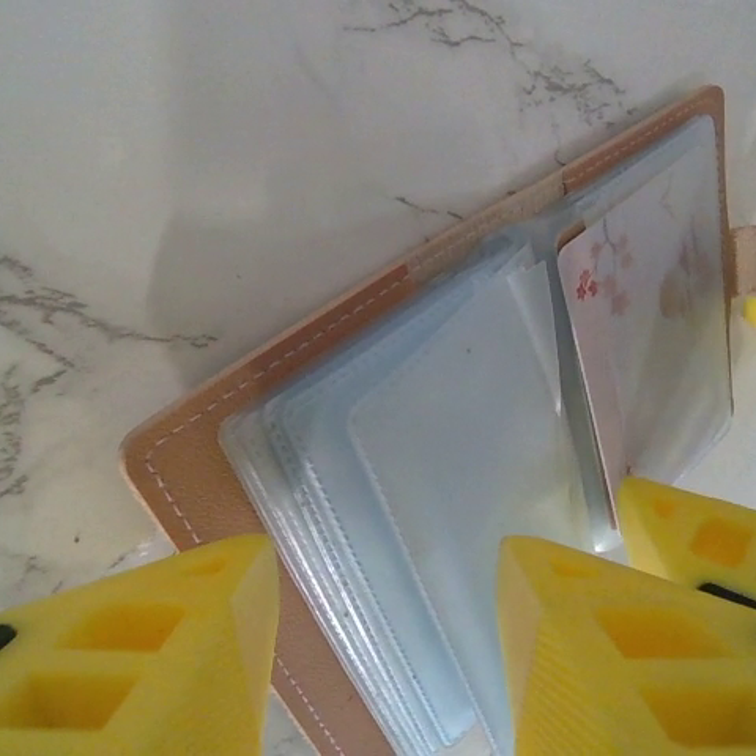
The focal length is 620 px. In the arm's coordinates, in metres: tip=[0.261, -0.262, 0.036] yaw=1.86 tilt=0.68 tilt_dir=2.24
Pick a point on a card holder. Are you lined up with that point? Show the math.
Card holder: at (183, 476)
Where the gripper would land if it went straight down: (333, 523)
Error right in the image: about -0.023 m
Error up in the image: about 0.012 m
Image right, in the arm's axes = (cos(yaw), sin(yaw)) = (cos(1.86), sin(1.86)) = (-0.285, 0.958)
Image up, in the arm's axes = (-sin(yaw), cos(yaw)) = (-0.958, -0.285)
Move = error right * image right + error up * image up = -0.023 * (-0.285, 0.958) + 0.012 * (-0.958, -0.285) = (-0.005, -0.025) m
Target = tip + move = (0.261, -0.262) + (-0.005, -0.025) = (0.256, -0.287) m
Length of the move = sqrt((-0.005)^2 + (-0.025)^2) = 0.025 m
Lined up (within 0.02 m)? 0.025 >= 0.02, so no
